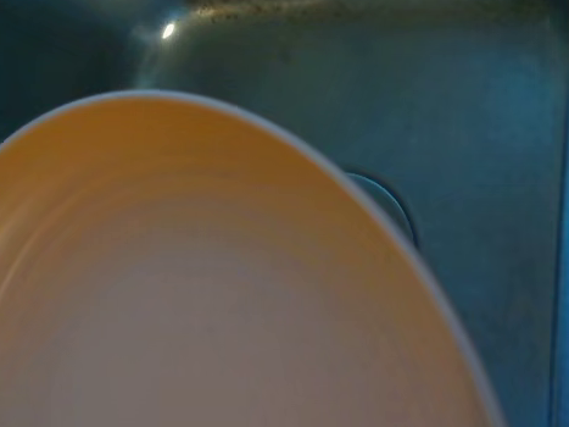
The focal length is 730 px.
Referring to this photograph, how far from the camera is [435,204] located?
0.426m

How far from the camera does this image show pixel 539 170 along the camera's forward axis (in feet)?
1.291

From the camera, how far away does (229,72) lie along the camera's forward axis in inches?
20.33

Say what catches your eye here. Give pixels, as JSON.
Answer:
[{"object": "drain", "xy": [386, 205]}]

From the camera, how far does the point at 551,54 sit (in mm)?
393

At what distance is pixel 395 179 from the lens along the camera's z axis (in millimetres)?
441
